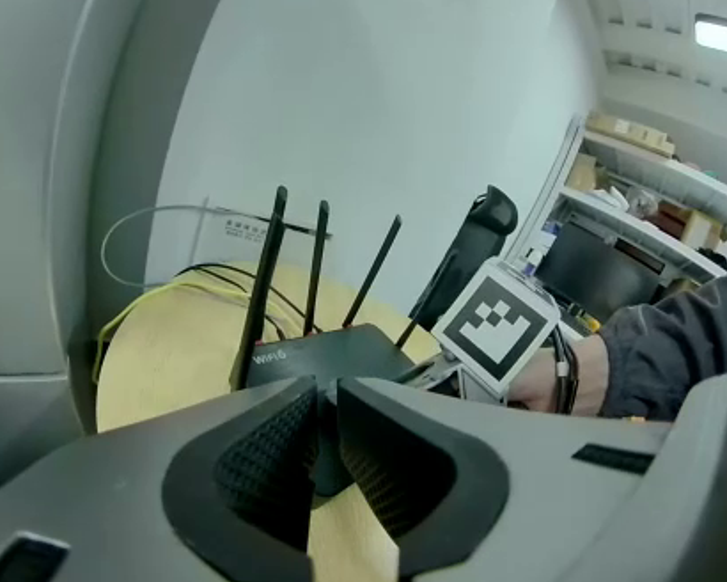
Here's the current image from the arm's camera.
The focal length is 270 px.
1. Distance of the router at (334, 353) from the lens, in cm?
35.4 cm
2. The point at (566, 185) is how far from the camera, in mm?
1550 mm
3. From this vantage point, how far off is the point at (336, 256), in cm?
70.9 cm
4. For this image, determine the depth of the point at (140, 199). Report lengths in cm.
40.5 cm
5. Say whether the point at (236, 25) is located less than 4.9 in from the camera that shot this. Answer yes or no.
no
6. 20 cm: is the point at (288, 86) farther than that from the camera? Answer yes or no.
yes
